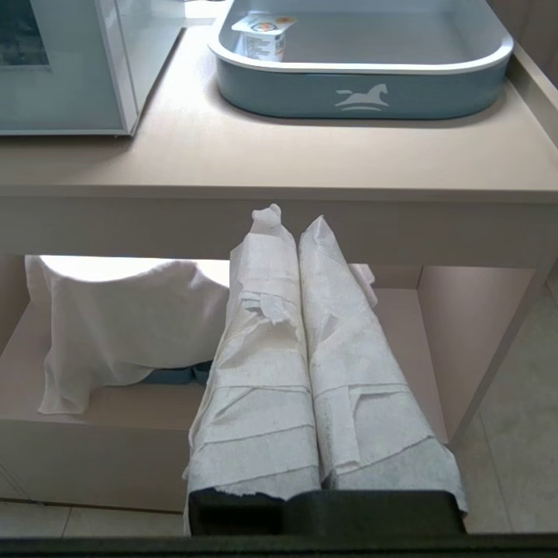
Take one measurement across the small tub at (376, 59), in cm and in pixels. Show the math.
True span ≈ 30.5 cm
Endpoints: (218, 59), (508, 59)
Span in pixels = 508 - 218 = 290 px
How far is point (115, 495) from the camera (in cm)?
104.5
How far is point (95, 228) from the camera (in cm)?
51.9
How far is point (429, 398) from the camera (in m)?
0.855
